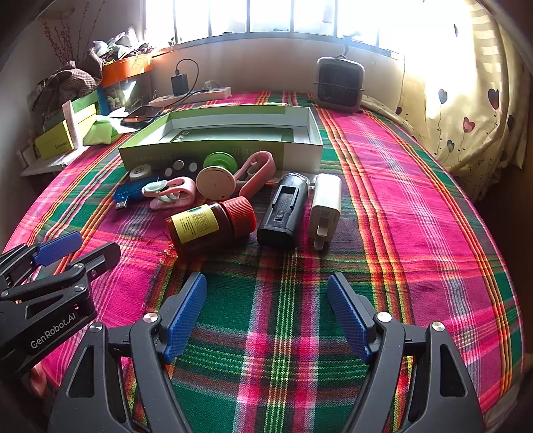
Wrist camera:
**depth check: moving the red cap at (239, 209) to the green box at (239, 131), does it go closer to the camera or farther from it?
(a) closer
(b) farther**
b

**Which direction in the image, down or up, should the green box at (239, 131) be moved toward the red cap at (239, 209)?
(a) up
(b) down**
b

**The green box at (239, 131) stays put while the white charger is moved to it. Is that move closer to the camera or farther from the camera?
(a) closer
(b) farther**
b

